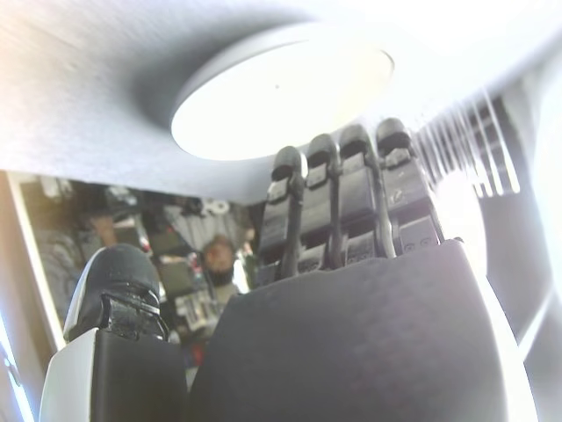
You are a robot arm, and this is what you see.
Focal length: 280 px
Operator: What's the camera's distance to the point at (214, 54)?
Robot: 16.6 cm.
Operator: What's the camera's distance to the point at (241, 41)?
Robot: 16.1 cm.
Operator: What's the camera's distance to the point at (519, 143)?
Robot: 48.6 cm.
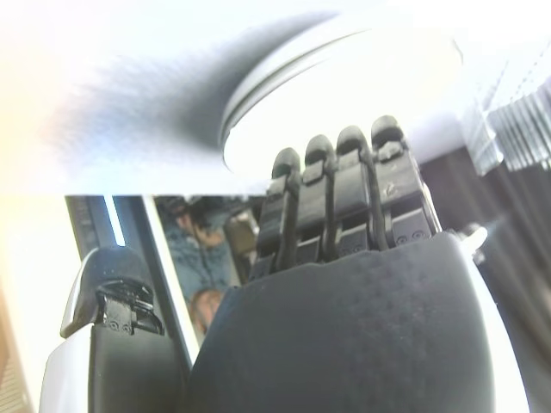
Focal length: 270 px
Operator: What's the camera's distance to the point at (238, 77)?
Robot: 16.5 cm.
